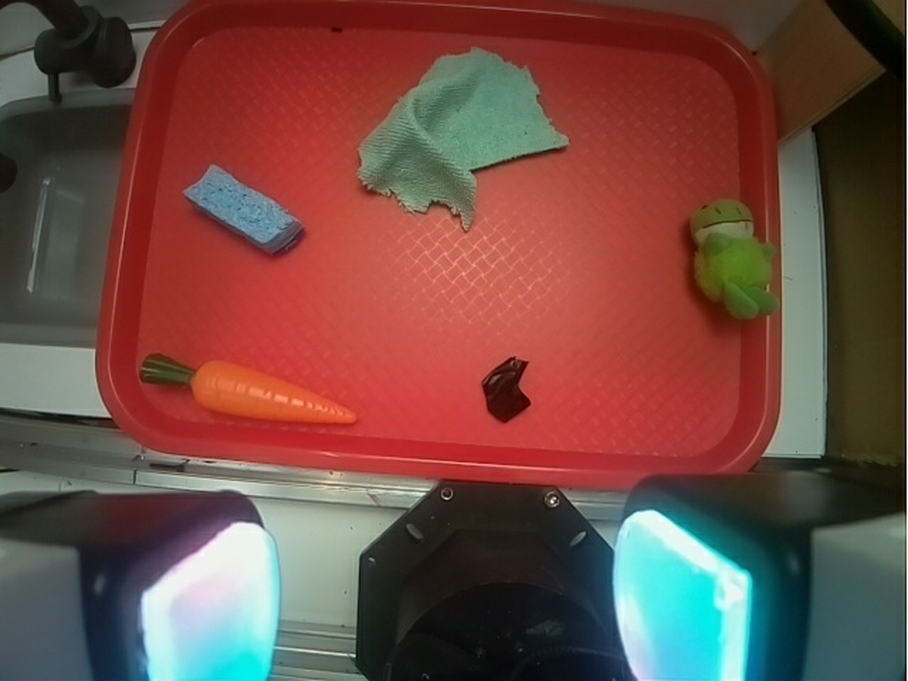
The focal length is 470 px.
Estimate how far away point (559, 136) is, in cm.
28.8
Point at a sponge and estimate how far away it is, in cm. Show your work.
Position in the image: (243, 209)
Endpoints: (199, 181), (292, 241)
Span in the image = sqrt((292 - 199)^2 + (241 - 181)^2) = 111 px
Physical span ≈ 6.7 cm
Depth = focal length * physical span / span in the image = 470 * 6.7 / 111 = 28.4 cm
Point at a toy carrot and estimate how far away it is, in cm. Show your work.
Position in the image: (261, 392)
Endpoints: (141, 366), (355, 420)
Span in the image = sqrt((355 - 141)^2 + (420 - 366)^2) = 221 px
Physical span ≈ 13.6 cm
Depth = focal length * physical span / span in the image = 470 * 13.6 / 221 = 28.9 cm
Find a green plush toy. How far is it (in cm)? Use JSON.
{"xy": [731, 256], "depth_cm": 25.6}
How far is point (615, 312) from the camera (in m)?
0.282
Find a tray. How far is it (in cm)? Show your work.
Position in the image: (427, 297)
Endpoints: (116, 214), (691, 251)
Span in the image = sqrt((691 - 116)^2 + (251 - 214)^2) = 576 px
Physical span ≈ 35.7 cm
Depth = focal length * physical span / span in the image = 470 * 35.7 / 576 = 29.1 cm
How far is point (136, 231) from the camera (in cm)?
28.3
